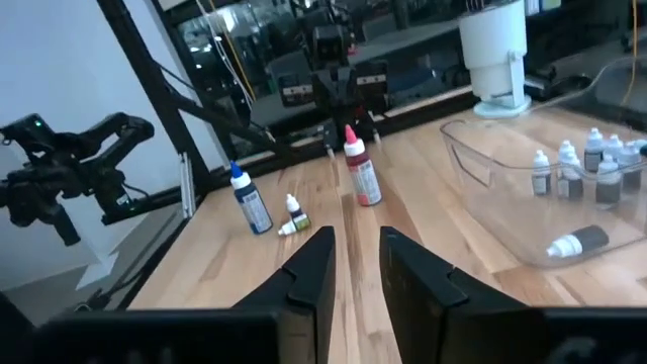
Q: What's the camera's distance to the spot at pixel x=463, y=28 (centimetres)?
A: 59.2 cm
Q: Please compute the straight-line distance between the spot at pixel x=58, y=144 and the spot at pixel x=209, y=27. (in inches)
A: 92.9 in
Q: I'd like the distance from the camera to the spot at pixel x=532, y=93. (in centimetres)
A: 63.1 cm
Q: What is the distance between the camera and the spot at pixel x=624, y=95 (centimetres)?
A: 49.7 cm
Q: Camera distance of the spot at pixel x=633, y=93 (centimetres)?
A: 49.0 cm
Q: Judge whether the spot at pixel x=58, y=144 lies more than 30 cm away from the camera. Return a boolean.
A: True
